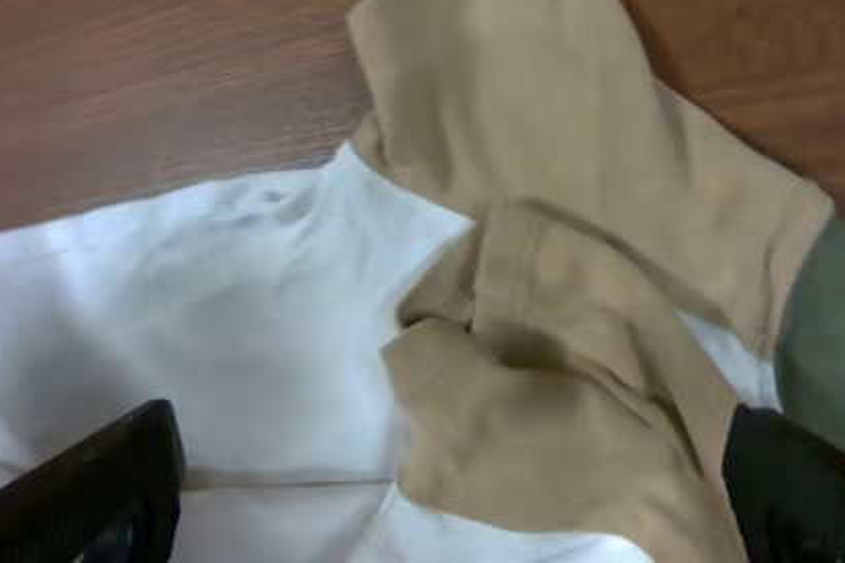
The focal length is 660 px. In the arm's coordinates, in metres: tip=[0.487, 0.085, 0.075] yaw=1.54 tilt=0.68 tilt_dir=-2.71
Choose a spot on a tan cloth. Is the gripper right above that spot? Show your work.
Tan cloth: at (568, 398)
Spot straight below the gripper: (575, 381)
Offset right in the picture ≈ -0.002 m
Offset up in the picture ≈ -0.004 m
Picture right, in the arm's axes = (cos(yaw), sin(yaw)) = (cos(1.54), sin(1.54)) = (0.031, 1.000)
Picture up, in the arm's axes = (-sin(yaw), cos(yaw)) = (-1.000, 0.031)
Move = offset right * picture right + offset up * picture up = -0.002 * (0.031, 1.000) + (-0.004) * (-1.000, 0.031) = (0.004, -0.002) m
New position = tip + move = (0.487, 0.085) + (0.004, -0.002) = (0.491, 0.083) m
Distance to move = sqrt(0.004^2 + (-0.002)^2) = 0.004 m
Lined up (within 0.02 m)? 0.004 < 0.02, so yes
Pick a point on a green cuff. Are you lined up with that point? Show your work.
Green cuff: at (835, 288)
Spot straight below the gripper: (575, 381)
Offset right in the picture ≈ 0.060 m
Offset up in the picture ≈ 0.023 m
Picture right, in the arm's axes = (cos(yaw), sin(yaw)) = (cos(1.54), sin(1.54)) = (0.031, 1.000)
Picture up, in the arm's axes = (-sin(yaw), cos(yaw)) = (-1.000, 0.031)
Move = offset right * picture right + offset up * picture up = 0.060 * (0.031, 1.000) + 0.023 * (-1.000, 0.031) = (-0.021, 0.061) m
New position = tip + move = (0.487, 0.085) + (-0.021, 0.061) = (0.466, 0.146) m
Distance to move = sqrt((-0.021)^2 + 0.061^2) = 0.065 m
Lined up (within 0.02 m)? 0.065 >= 0.02, so no
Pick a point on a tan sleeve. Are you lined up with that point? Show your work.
Tan sleeve: at (527, 113)
Spot straight below the gripper: (575, 381)
Offset right in the picture ≈ -0.014 m
Offset up in the picture ≈ 0.073 m
Picture right, in the arm's axes = (cos(yaw), sin(yaw)) = (cos(1.54), sin(1.54)) = (0.031, 1.000)
Picture up, in the arm's axes = (-sin(yaw), cos(yaw)) = (-1.000, 0.031)
Move = offset right * picture right + offset up * picture up = -0.014 * (0.031, 1.000) + 0.073 * (-1.000, 0.031) = (-0.073, -0.012) m
New position = tip + move = (0.487, 0.085) + (-0.073, -0.012) = (0.414, 0.073) m
Distance to move = sqrt((-0.073)^2 + (-0.012)^2) = 0.074 m
Lined up (within 0.02 m)? 0.074 >= 0.02, so no
